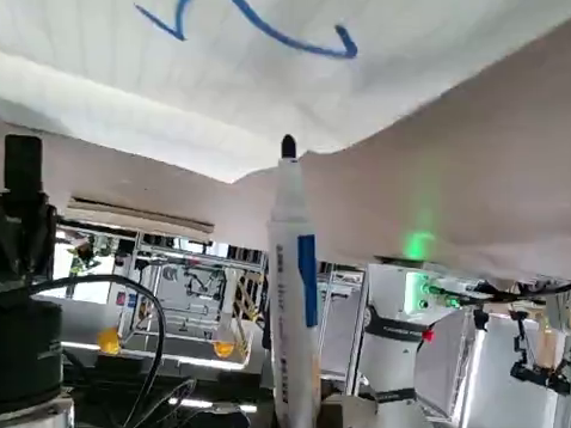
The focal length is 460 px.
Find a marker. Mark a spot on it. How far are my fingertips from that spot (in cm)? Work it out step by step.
Where the fingertips would meet: pixel (302, 422), depth ≈ 15.6 cm
Marker: pixel (290, 228), depth ≈ 12.7 cm
Ahead = object depth − fingertip depth = 12.7 − 15.6 = -2.9 cm
Right of the fingertips ≈ -0.2 cm
Down from the fingertips ≈ -6.3 cm
Total distance = √(ahead² + right² + down²) = √((-2.9)² + (-0.2)² + (-6.3)²) = 6.9 cm
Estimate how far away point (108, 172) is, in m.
0.448
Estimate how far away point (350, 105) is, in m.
0.151
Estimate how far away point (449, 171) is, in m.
0.242
